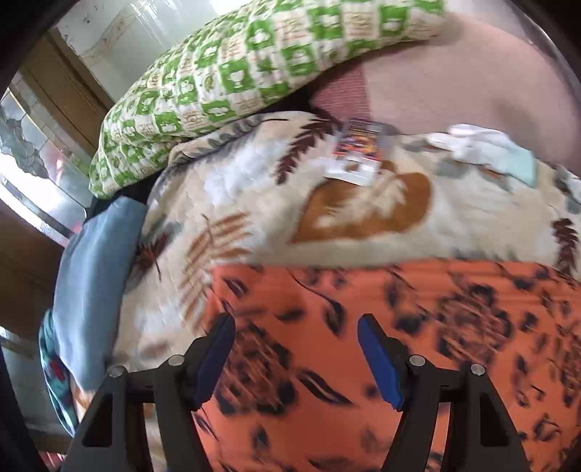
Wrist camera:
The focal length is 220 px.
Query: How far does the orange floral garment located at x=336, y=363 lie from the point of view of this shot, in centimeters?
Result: Around 14.9 cm
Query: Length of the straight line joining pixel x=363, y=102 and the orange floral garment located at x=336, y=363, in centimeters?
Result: Around 32.0 cm
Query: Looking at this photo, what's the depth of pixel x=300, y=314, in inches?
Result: Around 6.7 in
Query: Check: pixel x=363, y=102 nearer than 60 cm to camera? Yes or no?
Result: Yes
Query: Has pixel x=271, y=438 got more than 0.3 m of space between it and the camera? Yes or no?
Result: No
